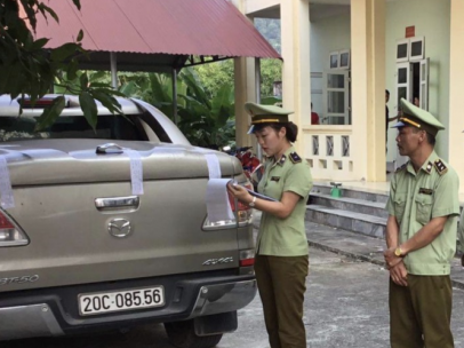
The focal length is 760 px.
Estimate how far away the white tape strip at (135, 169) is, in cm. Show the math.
Endpoints: (132, 149), (140, 195)
Real span ≈ 25.3 cm
Span in the image = √((140 − 132)² + (195 − 149)²) = 47 px
Distance = focal length × real span ÷ span in the image = 760 × 25.3 ÷ 47 = 409.1 cm
